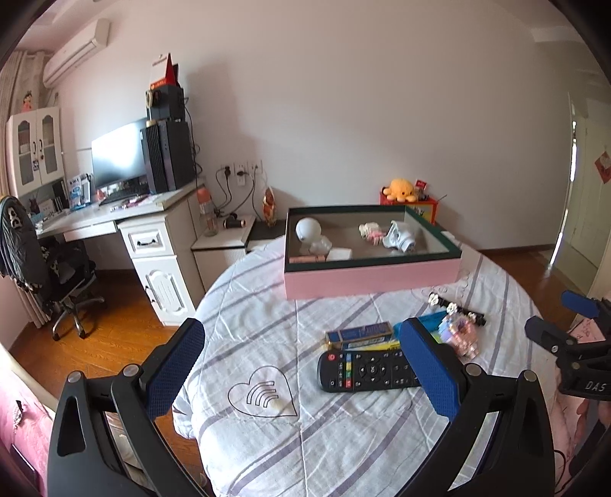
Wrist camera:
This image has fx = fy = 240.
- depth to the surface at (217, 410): 180 mm.
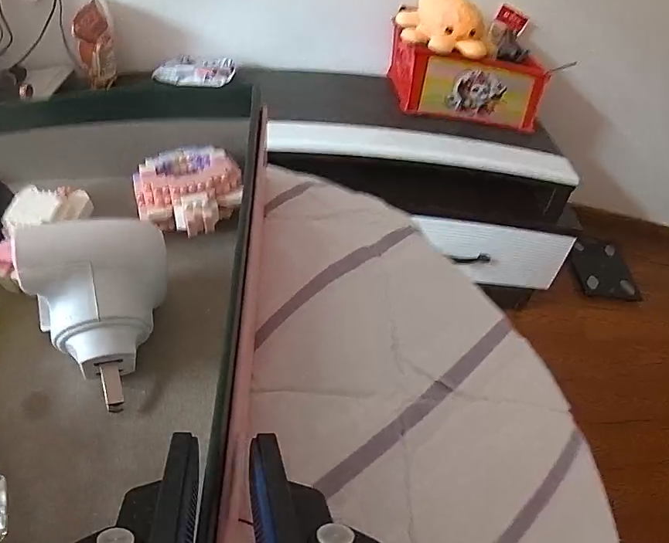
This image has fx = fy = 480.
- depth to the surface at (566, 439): 176 mm.
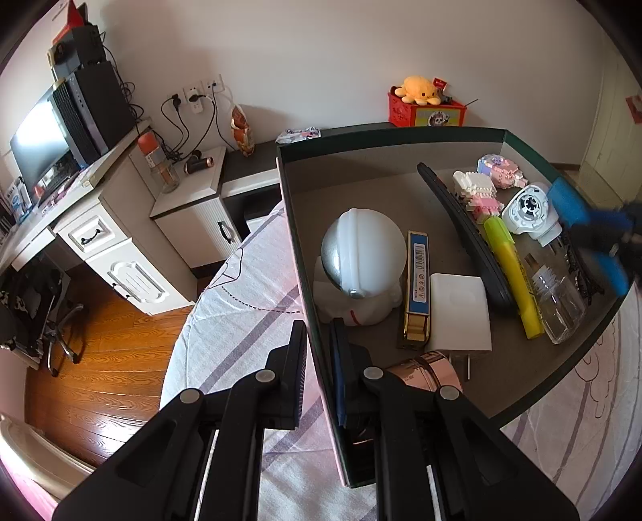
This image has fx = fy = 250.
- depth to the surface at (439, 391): 67 mm.
